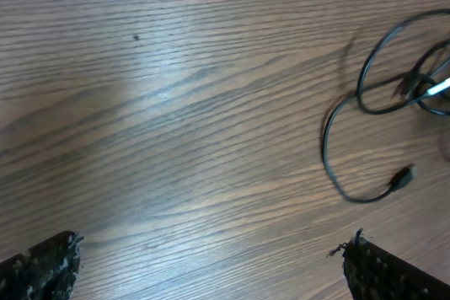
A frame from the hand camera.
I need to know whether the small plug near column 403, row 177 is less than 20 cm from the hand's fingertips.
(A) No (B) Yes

(A)

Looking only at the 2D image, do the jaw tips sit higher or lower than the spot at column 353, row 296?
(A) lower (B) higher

(B)

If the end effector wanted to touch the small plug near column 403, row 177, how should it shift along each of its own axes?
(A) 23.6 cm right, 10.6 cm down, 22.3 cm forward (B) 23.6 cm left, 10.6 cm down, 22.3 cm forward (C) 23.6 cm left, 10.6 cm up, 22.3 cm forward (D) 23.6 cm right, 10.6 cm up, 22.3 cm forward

(A)

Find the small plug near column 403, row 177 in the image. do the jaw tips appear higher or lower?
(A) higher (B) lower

(B)

